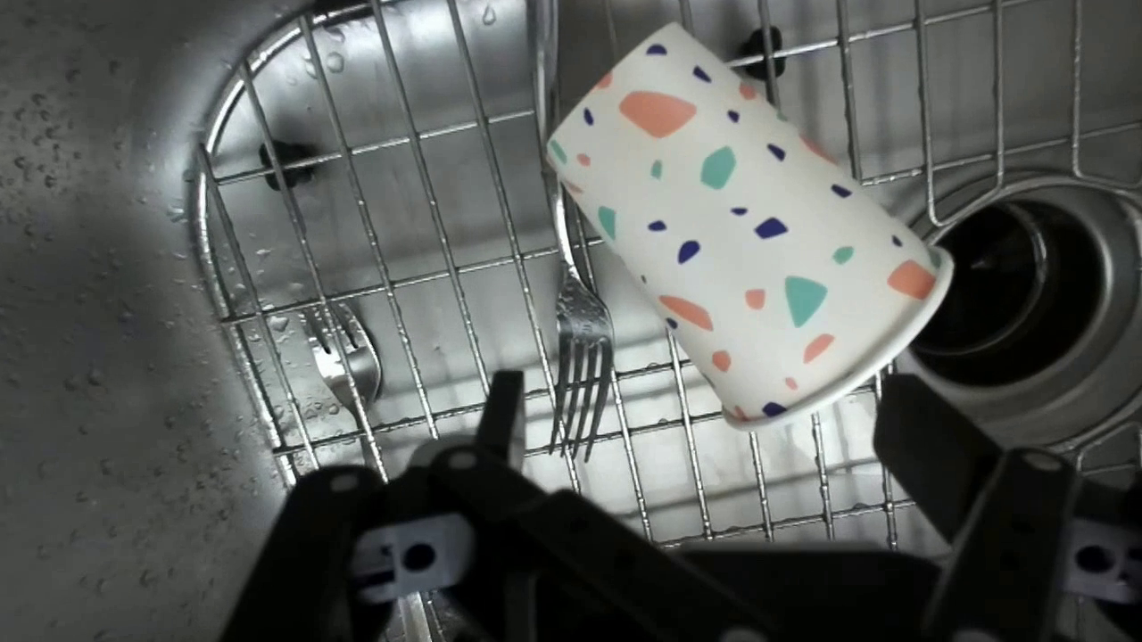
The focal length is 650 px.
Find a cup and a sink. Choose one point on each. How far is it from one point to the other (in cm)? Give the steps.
Cup: at (749, 233), depth ≈ 18.0 cm
Sink: at (99, 267), depth ≈ 23.2 cm
Gap in the image plane ≈ 21.7 cm
Depth gap = 23.2 - 18.0 = 5.2 cm
Distance = √(gap in the image plane² + depth gap²) = √(21.7² + 5.2²) = 22.3 cm
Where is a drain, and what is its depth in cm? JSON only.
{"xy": [991, 276], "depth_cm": 33.7}
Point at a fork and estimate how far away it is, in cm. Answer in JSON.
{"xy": [584, 329], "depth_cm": 26.9}
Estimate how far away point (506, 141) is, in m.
0.26
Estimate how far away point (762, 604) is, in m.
0.08
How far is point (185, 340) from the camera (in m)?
0.27
